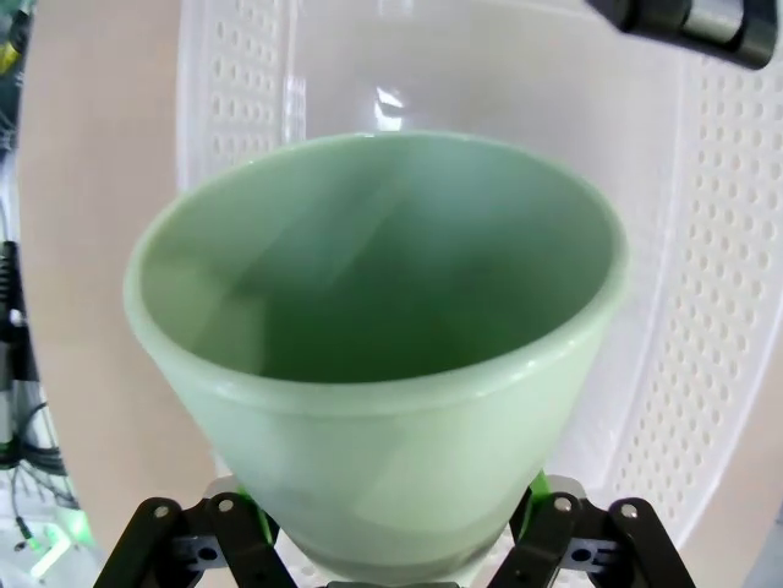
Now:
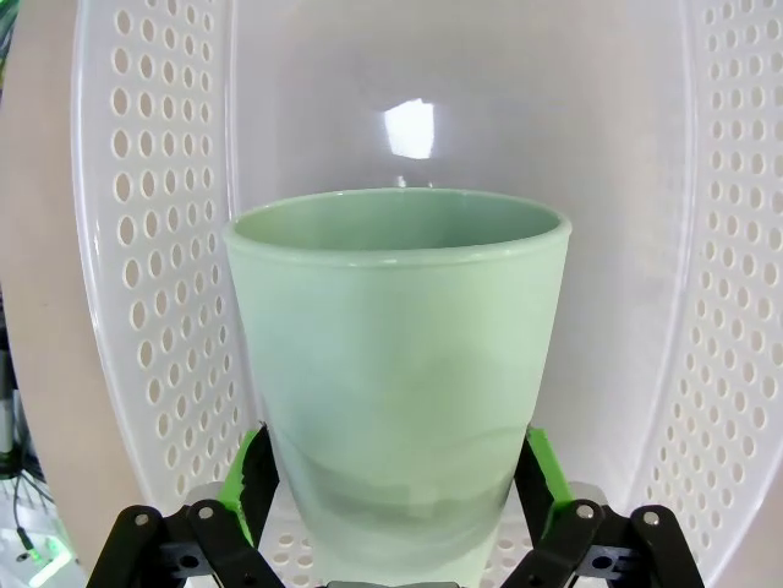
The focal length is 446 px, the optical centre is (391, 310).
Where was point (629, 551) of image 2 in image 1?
on the gripper
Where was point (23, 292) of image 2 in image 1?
[48, 284]
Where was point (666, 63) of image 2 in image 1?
[660, 91]
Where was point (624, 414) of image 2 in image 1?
[612, 390]
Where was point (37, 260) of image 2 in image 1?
[64, 253]
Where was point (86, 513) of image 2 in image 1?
[111, 500]
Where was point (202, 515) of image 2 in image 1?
on the gripper
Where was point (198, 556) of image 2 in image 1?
on the gripper
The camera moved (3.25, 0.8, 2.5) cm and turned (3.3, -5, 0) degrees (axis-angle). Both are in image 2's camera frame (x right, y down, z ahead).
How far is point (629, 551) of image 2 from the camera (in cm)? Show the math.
Same point in image 1: it moves with the camera, so can't triangulate
Depth ≈ 8.0 cm
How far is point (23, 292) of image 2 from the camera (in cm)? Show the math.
Same point in image 1: (48, 284)
Lens distortion: too large to triangulate
Depth ≈ 19.3 cm
